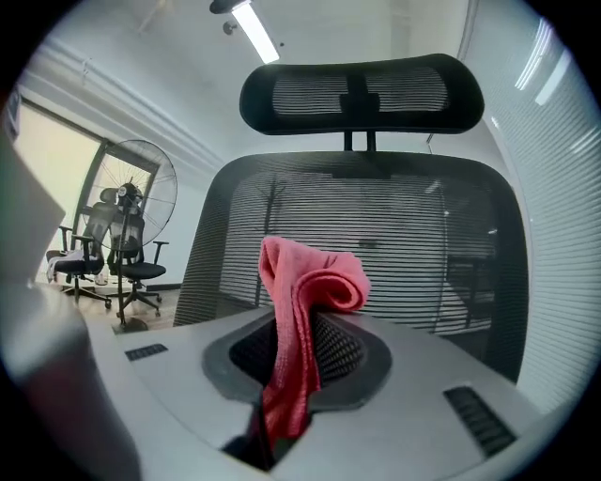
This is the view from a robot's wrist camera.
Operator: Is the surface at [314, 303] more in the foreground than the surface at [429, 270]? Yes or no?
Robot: yes
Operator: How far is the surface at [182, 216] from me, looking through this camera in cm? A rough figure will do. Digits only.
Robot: 183
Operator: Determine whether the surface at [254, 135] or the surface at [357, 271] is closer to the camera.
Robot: surface at [357, 271]
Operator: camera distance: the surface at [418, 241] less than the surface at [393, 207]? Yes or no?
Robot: yes
